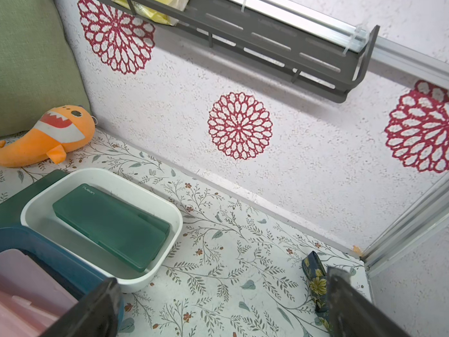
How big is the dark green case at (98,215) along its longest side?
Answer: Probably 0.205 m.
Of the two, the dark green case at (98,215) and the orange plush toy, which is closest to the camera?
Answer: I'd say the dark green case.
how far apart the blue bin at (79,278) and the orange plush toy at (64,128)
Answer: Roughly 0.329 m in a straight line.
